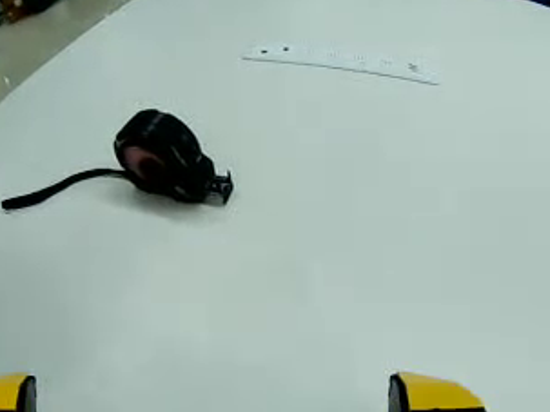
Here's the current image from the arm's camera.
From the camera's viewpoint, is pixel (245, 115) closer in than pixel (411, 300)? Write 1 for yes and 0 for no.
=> 0
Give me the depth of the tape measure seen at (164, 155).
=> 33.0 centimeters
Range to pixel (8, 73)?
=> 240.9 centimeters
